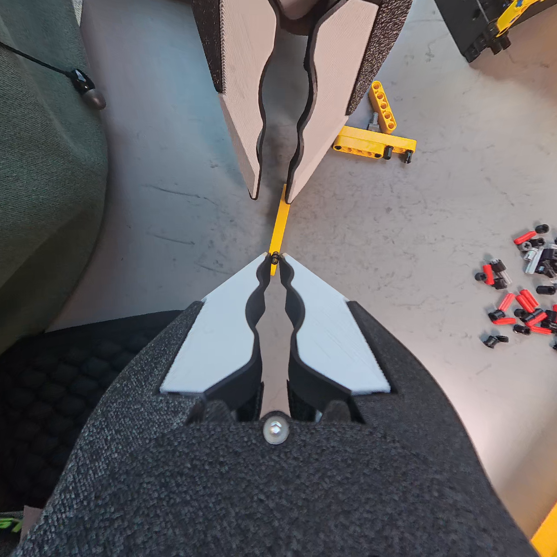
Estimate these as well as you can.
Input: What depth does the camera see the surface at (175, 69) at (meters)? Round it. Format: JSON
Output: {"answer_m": 0.18}
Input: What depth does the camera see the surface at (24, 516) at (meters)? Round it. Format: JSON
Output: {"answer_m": 0.18}
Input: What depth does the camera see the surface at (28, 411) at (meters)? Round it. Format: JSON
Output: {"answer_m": 0.16}
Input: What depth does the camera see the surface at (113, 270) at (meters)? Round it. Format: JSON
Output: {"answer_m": 0.18}
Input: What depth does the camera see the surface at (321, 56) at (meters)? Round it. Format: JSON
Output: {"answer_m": 0.11}
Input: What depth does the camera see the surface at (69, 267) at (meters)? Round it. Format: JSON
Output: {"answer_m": 0.17}
